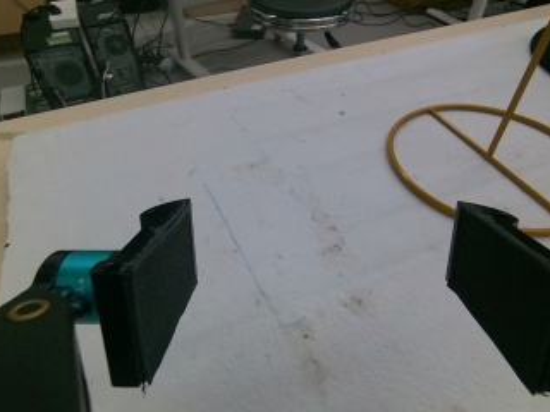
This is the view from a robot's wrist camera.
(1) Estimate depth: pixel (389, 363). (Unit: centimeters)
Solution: 18.4cm from the camera.
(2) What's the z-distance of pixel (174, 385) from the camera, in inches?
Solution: 7.1in or so.
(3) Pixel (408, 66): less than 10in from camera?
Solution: no
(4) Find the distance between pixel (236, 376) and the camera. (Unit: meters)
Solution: It's roughly 0.181m from the lens.
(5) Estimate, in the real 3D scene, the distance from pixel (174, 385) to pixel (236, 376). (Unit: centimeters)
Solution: Roughly 3.0cm.
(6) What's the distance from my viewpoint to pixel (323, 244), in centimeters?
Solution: I'd say 23.8cm.
